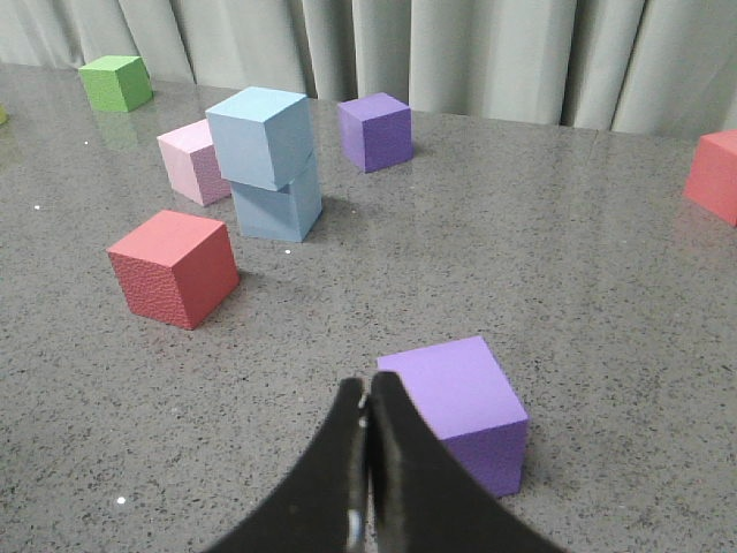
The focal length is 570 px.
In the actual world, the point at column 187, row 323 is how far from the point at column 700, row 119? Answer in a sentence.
The direct distance between the point at column 187, row 323 and the point at column 700, row 119 works out to 60.1cm.
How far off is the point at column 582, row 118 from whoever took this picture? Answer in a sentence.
Along the camera's viewing axis, the point at column 582, row 118 is 67.8cm out.
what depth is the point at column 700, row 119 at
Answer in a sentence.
Measured from the camera, the point at column 700, row 119 is 65.2cm away.
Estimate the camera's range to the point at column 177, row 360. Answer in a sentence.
Relative to the camera, the point at column 177, row 360 sits at a depth of 40.2cm.
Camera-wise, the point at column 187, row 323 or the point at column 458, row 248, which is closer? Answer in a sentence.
From the camera's viewpoint, the closer of the point at column 187, row 323 and the point at column 458, row 248 is the point at column 187, row 323.
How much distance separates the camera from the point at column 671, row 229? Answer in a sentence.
In camera coordinates, the point at column 671, row 229 has a depth of 49.5cm.
